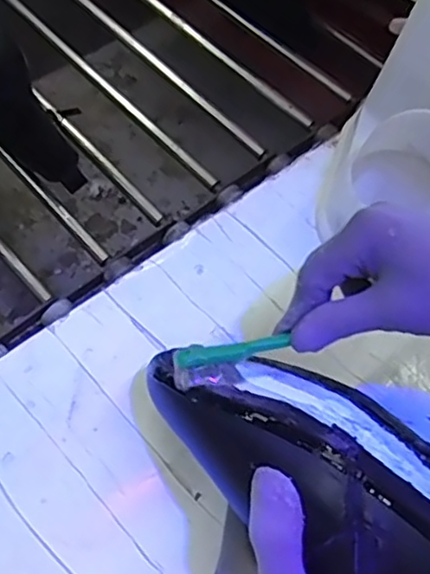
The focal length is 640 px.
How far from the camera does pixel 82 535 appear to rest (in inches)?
14.84

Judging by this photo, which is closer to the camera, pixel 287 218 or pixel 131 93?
pixel 287 218

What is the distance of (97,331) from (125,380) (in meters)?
0.04

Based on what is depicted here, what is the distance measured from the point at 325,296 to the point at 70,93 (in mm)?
542

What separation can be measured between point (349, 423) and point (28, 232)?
0.45 metres

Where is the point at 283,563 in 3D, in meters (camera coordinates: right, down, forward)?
(0.029, 0.121, 0.296)

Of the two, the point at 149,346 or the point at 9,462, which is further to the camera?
the point at 149,346

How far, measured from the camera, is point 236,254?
18.91 inches

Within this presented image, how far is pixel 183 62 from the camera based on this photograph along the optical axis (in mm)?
661

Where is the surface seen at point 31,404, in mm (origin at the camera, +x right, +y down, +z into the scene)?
(-118, 75, 405)

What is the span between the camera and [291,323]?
376 millimetres

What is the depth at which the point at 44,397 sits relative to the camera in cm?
40.9

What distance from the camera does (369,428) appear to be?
1.098 feet

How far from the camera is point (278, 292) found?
470mm

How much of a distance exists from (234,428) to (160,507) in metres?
0.09

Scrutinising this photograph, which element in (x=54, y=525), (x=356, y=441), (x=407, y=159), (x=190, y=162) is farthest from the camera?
(x=190, y=162)

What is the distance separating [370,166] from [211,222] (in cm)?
12.2

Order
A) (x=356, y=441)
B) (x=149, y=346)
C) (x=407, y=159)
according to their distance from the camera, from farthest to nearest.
1. (x=407, y=159)
2. (x=149, y=346)
3. (x=356, y=441)

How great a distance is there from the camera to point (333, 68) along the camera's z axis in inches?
24.26

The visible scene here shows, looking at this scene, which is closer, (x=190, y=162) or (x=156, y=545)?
(x=156, y=545)

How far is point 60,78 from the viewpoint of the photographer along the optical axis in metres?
0.79

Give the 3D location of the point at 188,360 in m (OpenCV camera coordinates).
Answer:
(-0.016, 0.040, 0.356)
